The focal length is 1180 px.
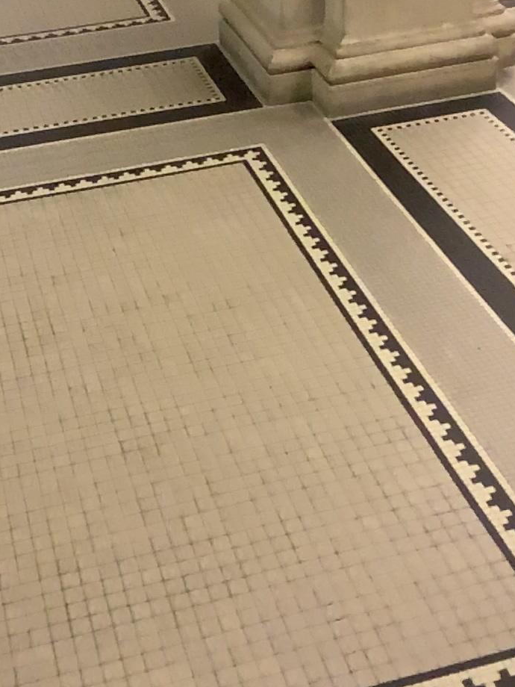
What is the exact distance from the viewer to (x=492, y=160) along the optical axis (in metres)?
4.30

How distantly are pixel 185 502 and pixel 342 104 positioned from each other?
2208 millimetres

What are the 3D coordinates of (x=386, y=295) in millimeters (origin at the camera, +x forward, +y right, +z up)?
(3636, 393, 149)

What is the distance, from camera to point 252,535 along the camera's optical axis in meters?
2.85

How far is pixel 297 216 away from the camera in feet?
13.2

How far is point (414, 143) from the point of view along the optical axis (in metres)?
4.43

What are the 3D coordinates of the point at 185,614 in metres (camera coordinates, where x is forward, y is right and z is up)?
(2.67, -0.16, -0.59)

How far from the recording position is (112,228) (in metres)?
4.01

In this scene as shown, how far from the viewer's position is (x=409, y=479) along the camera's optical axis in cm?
299

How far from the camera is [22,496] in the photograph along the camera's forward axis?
9.72 feet

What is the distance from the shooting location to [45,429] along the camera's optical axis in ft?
10.4

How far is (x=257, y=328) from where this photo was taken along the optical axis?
139 inches

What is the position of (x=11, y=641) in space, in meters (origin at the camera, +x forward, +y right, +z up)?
(2.61, -0.53, -0.64)
